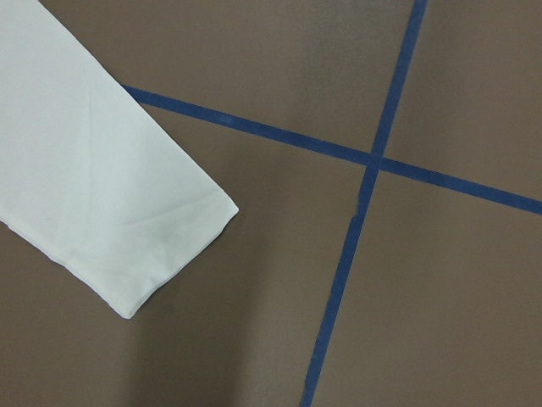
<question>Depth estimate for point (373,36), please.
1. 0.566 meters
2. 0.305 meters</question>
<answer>2</answer>
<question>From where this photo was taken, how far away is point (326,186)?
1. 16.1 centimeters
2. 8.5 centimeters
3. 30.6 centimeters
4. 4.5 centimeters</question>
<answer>3</answer>
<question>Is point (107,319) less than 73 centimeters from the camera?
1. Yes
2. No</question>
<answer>1</answer>
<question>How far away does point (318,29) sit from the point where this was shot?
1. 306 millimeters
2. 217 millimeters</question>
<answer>1</answer>
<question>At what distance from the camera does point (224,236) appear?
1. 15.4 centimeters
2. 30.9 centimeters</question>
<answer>2</answer>
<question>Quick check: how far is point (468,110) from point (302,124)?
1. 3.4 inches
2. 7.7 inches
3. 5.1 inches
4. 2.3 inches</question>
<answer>3</answer>
